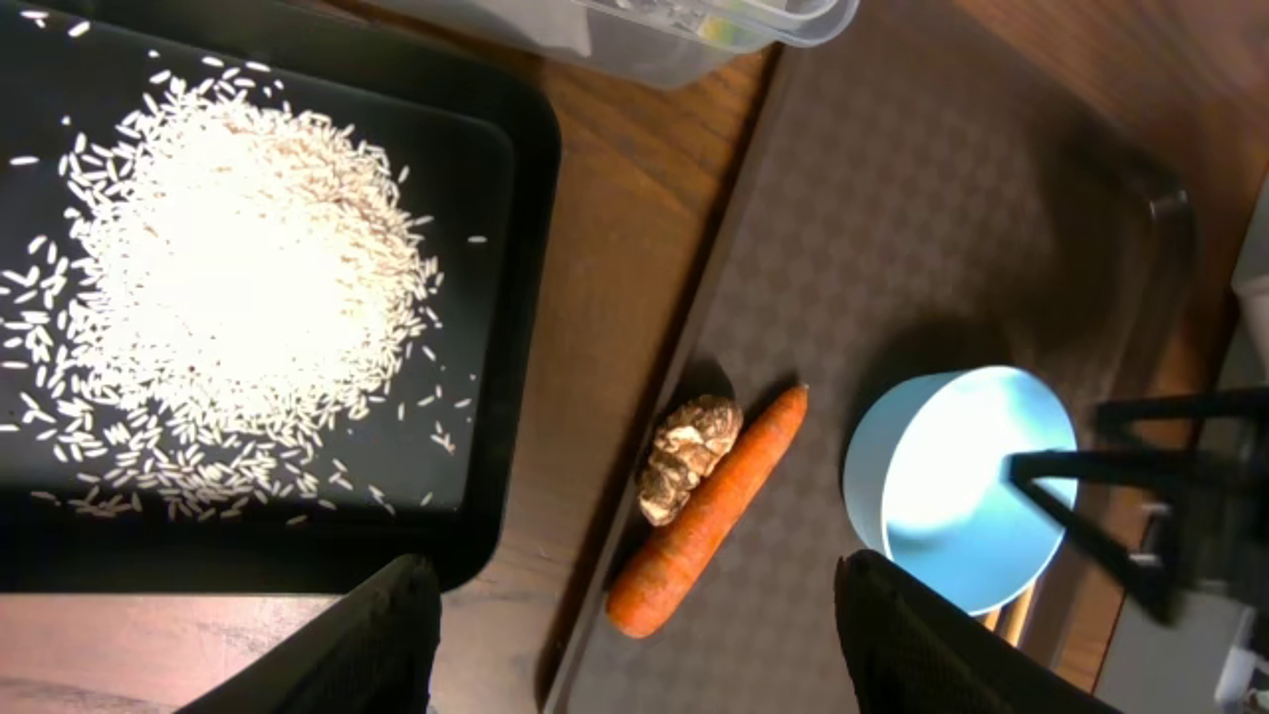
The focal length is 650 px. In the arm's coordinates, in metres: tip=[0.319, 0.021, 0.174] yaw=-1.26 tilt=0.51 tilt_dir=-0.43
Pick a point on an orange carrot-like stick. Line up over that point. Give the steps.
Orange carrot-like stick: at (663, 572)
Where the gripper would land: (482, 403)
Gap right in the picture ≈ 0.070 m
Gap up in the picture ≈ -0.071 m
Picture right, in the arm's axes = (cos(yaw), sin(yaw)) = (cos(-1.26), sin(-1.26)) = (0.306, -0.952)
Picture up, in the arm's axes = (-sin(yaw), cos(yaw)) = (0.952, 0.306)
Move = gap right × picture right + gap up × picture up = 0.070 × (0.306, -0.952) + (-0.071) × (0.952, 0.306) = (-0.046, -0.088) m
Target = tip + move = (0.319, 0.021) + (-0.046, -0.088) = (0.273, -0.067) m
Length of the move = √((-0.046)² + (-0.088)²) = 0.099 m
Lined up already (within 0.02 m)? 0.099 ≥ 0.02, so no
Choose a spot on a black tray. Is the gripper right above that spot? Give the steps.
Black tray: at (461, 121)
Where the gripper would land: (482, 403)
Gap right in the picture ≈ -0.008 m
Gap up in the picture ≈ 0.111 m
Picture right, in the arm's axes = (cos(yaw), sin(yaw)) = (cos(-1.26), sin(-1.26)) = (0.306, -0.952)
Picture up, in the arm's axes = (-sin(yaw), cos(yaw)) = (0.952, 0.306)
Move = gap right × picture right + gap up × picture up = -0.008 × (0.306, -0.952) + 0.111 × (0.952, 0.306) = (0.103, 0.042) m
Target = tip + move = (0.319, 0.021) + (0.103, 0.042) = (0.422, 0.063) m
Length of the move = √(0.103² + 0.042²) = 0.111 m
Lined up (within 0.02 m)? 0.111 ≥ 0.02, so no
